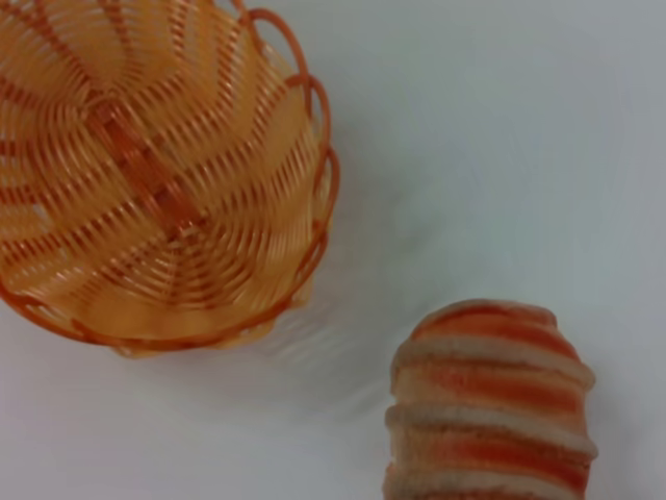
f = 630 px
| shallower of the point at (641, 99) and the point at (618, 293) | The point at (618, 293). |
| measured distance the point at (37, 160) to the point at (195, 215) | 0.066m. |
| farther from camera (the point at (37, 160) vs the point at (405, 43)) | The point at (405, 43). |
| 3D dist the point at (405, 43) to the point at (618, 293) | 0.145m. |
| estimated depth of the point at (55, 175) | 0.246m. |
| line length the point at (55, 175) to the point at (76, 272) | 0.047m. |
